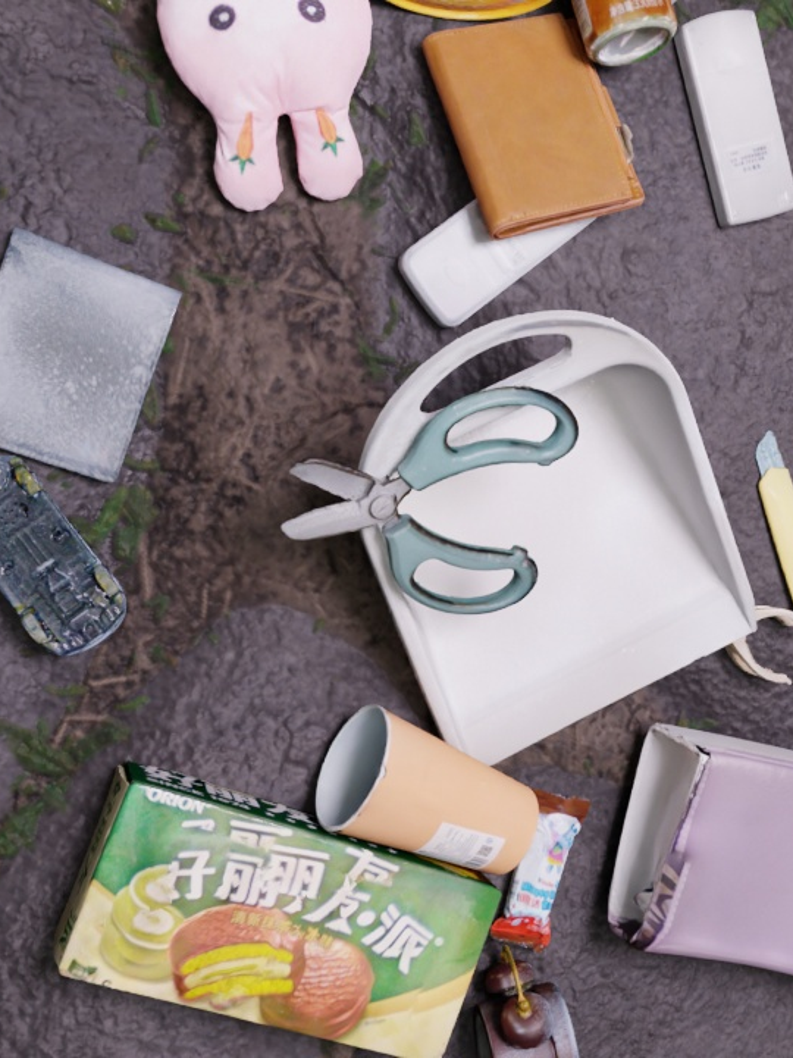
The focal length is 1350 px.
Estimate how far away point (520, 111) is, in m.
0.81
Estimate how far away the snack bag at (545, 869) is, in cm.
87.9
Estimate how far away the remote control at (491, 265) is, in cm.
84.1
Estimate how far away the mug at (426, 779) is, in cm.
82.4
